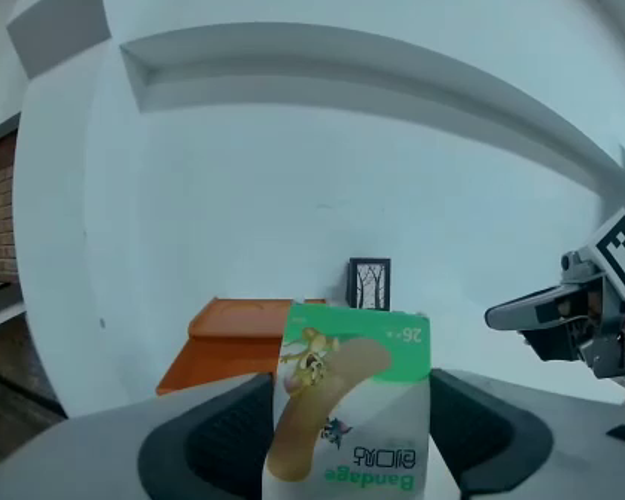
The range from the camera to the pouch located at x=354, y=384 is 8.4 centimetres.
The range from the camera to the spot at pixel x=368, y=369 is 8.6 centimetres.
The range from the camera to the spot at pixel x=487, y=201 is 69.5 centimetres.
